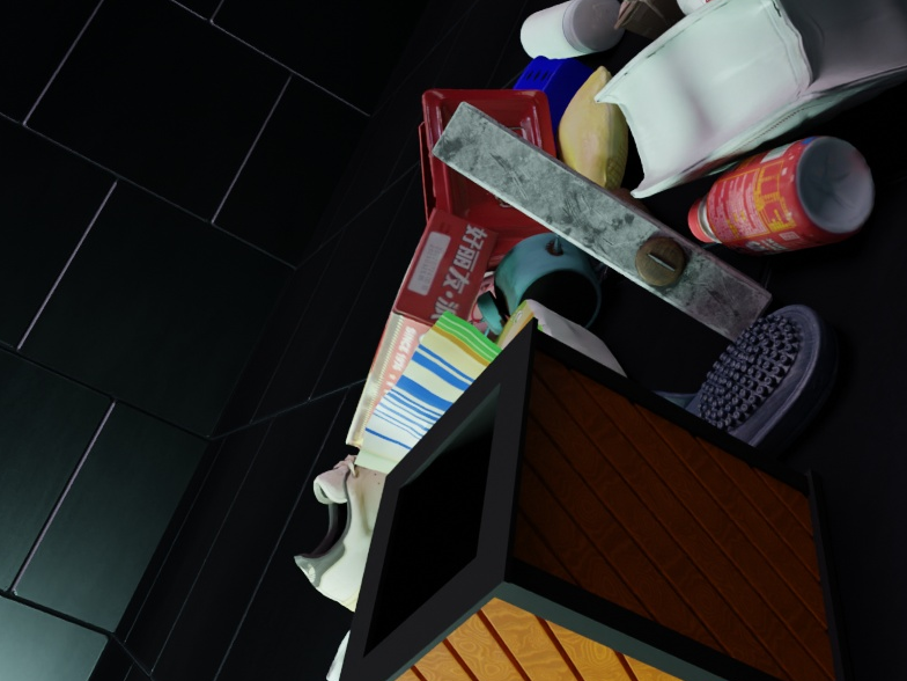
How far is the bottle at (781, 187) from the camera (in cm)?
64.9
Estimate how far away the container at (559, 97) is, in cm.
112.8
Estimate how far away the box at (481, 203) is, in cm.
101.7
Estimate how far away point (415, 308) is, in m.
0.886
